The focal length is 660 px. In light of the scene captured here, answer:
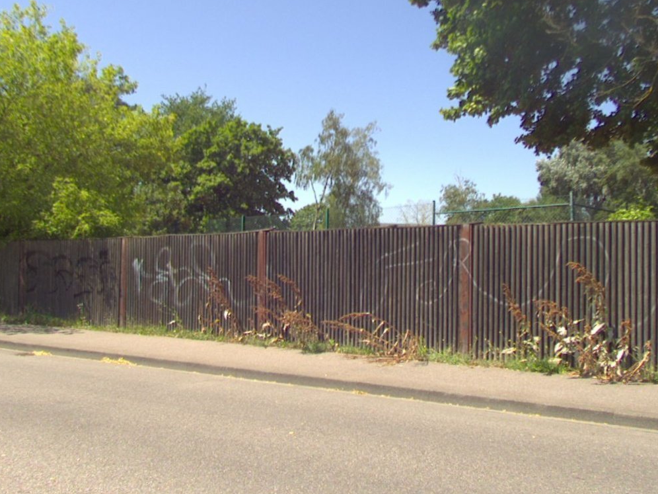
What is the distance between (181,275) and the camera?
13525 millimetres

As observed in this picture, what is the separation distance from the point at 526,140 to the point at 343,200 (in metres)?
62.1

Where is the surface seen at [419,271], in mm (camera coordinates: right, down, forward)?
(1436, 379, 10644)

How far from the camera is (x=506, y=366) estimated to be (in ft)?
31.5

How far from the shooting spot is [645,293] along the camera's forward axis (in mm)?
8954

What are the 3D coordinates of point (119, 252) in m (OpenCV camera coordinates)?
(-4.76, 0.13, 14.65)

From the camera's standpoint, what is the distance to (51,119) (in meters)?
18.1

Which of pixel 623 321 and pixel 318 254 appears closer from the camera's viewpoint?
pixel 623 321

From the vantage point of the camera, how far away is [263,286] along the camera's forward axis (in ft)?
39.1

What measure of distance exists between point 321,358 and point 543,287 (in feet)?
11.3

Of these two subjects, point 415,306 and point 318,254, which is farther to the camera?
point 318,254

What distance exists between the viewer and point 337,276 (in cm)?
1147

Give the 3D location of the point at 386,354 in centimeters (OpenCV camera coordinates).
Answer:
(89, 167, 1057)

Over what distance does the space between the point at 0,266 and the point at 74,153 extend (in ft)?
13.0

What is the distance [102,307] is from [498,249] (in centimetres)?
926

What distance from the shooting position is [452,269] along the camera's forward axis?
407 inches

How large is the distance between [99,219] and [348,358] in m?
7.93

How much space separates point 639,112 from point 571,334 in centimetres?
1040

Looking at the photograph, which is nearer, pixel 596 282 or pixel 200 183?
pixel 596 282

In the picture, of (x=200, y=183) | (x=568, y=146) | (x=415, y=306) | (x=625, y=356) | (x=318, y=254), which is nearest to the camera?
(x=625, y=356)

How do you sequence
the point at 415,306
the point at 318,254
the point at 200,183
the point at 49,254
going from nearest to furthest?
the point at 415,306 → the point at 318,254 → the point at 49,254 → the point at 200,183

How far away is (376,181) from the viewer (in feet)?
260

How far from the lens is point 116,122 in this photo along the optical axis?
1907 cm
